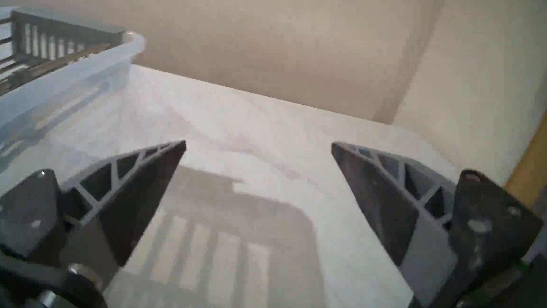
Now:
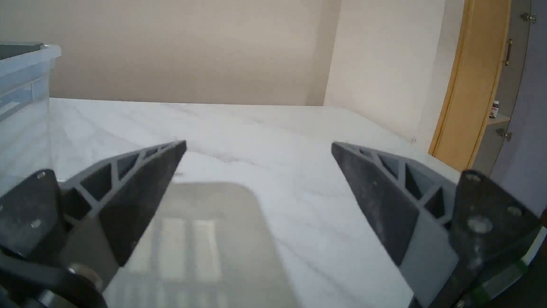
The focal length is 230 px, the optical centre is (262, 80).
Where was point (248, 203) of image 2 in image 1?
[305, 234]
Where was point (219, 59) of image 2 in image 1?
[293, 52]
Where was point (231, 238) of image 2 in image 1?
[283, 272]
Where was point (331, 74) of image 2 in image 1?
[411, 90]
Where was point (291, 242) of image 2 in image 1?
[340, 291]
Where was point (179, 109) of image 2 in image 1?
[246, 98]
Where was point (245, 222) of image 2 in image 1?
[298, 258]
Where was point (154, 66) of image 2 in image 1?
[228, 48]
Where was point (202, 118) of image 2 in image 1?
[267, 115]
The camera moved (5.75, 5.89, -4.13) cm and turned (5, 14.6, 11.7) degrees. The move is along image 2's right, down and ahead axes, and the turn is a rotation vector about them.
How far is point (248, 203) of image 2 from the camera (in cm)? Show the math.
In image 1: (305, 234)
Lens distortion: too large to triangulate
Depth ≈ 38.0 cm
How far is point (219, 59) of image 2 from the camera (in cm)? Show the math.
In image 1: (293, 52)
Lens distortion: small
Corrected for the turn = (293, 52) rotated by (-5, -14.6, -11.7) degrees = (230, 72)
Parallax in y = 72 - 59 = 13 px
Pixels from centre = 72 - 80 = -8 px
Depth = (focal length * move down - pixels from centre * move ahead) / parallax = (230 * 5.89 - (-8) * (-4.13)) / 13 = (1354.7 - 33.04) / 13 = 1321.66 / 13 = 101.7 cm
